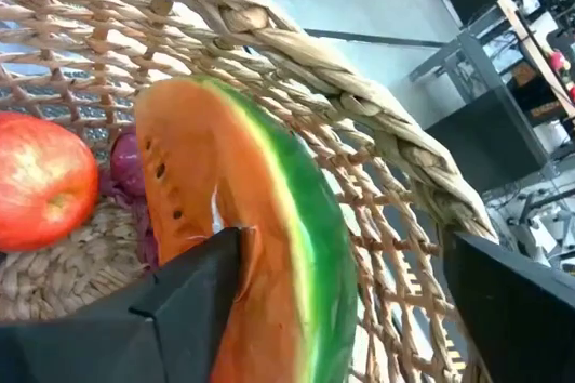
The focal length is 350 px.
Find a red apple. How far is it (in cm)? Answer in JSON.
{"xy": [28, 180], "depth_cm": 17.6}
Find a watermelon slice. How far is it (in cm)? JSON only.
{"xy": [255, 227], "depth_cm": 9.9}
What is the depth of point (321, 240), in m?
0.100
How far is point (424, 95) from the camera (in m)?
3.030
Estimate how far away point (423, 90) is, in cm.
306.0
